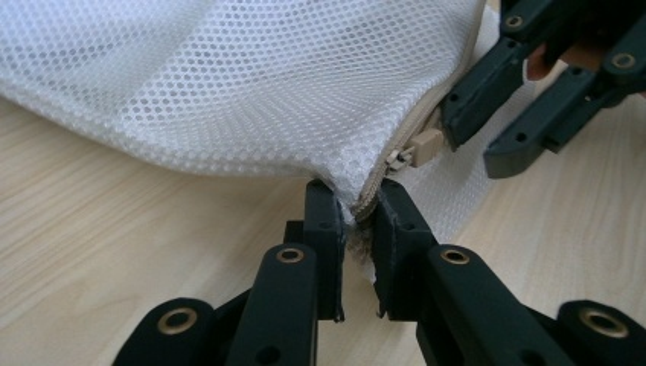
the spot at <538, 244> z-depth:
6.7 inches
more distant of the spot at <338, 343> / the spot at <424, 229>:
the spot at <338, 343>
the spot at <532, 23> observed depth:
5.4 inches
the spot at <102, 55> farther than the spot at <328, 174> by:
3.3 inches
